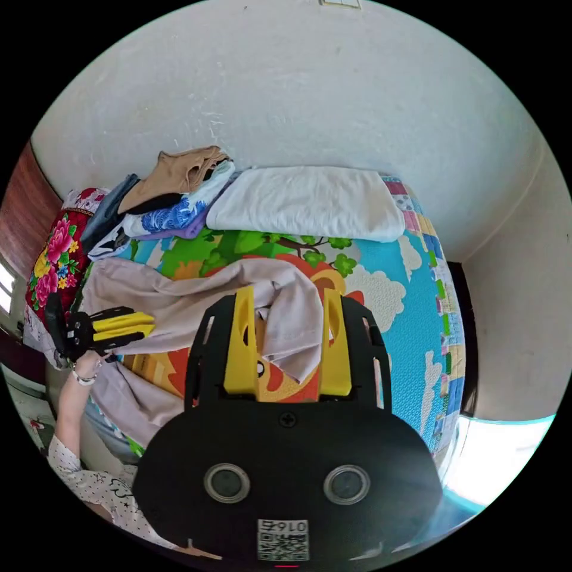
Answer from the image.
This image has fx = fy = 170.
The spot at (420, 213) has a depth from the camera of forty-five centimetres.
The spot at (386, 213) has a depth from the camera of thirty-three centimetres.
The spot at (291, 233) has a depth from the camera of forty-one centimetres.
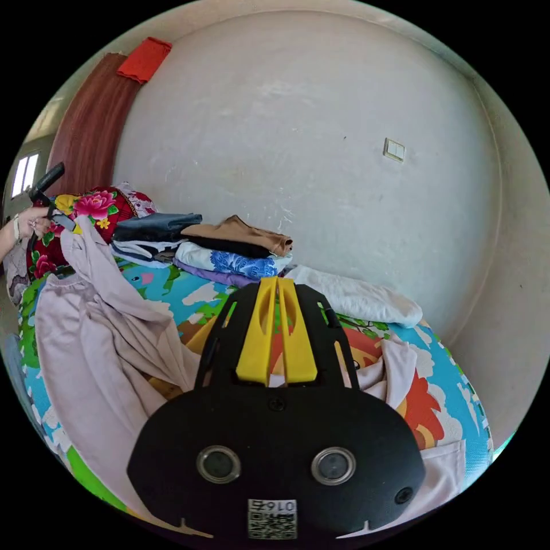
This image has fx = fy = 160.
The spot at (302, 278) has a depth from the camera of sixty-two centimetres.
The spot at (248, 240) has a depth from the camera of fifty-four centimetres.
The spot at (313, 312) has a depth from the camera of nine centimetres.
